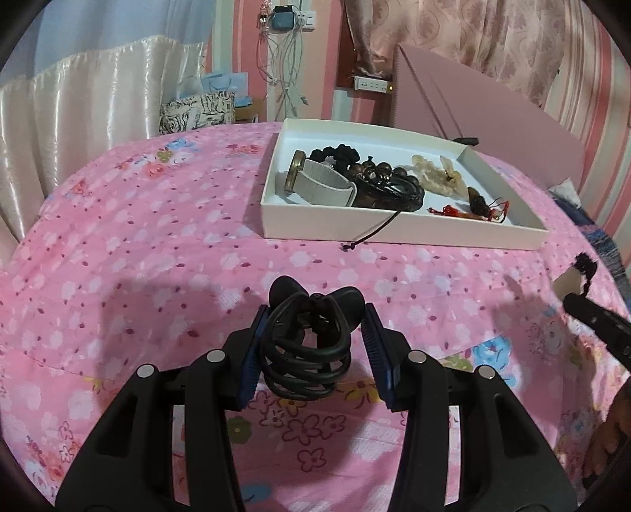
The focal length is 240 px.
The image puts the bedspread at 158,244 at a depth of 6.9 inches.
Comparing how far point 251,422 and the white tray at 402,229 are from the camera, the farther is the white tray at 402,229.
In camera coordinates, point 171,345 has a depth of 4.7 inches.
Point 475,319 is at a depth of 5.8 inches.
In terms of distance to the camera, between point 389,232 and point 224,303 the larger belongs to point 389,232.
